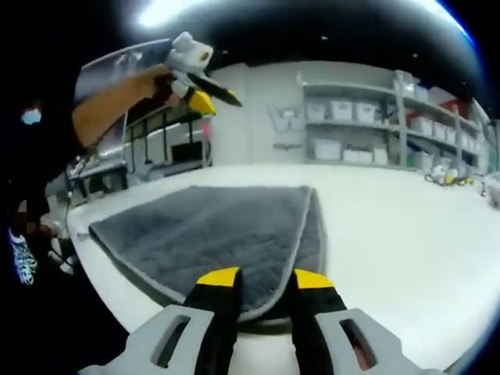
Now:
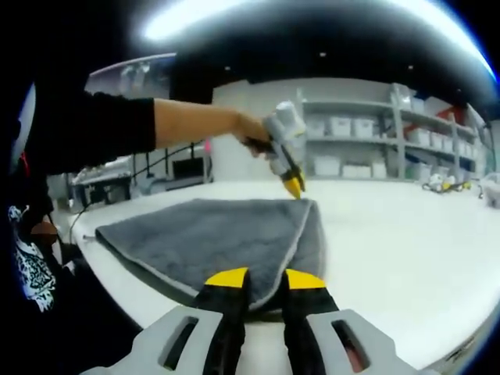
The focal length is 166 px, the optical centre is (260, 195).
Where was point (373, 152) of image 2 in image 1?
[375, 138]
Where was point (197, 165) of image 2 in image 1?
[196, 148]
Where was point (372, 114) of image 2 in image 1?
[374, 99]
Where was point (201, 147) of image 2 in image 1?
[199, 131]
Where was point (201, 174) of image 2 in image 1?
[199, 158]
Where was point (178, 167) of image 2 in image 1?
[177, 151]
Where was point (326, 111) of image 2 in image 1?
[326, 94]
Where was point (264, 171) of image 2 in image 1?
[263, 154]
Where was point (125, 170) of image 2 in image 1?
[120, 160]
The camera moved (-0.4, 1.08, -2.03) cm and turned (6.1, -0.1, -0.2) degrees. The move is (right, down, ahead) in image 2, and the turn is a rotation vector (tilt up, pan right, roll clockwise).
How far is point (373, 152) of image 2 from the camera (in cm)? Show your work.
Same point in image 1: (375, 138)
Lens distortion: too large to triangulate
Depth by eye ≈ 232.3 cm
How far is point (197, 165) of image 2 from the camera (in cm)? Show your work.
Same point in image 1: (196, 148)
Lens distortion: too large to triangulate
Depth by eye ≈ 364.5 cm
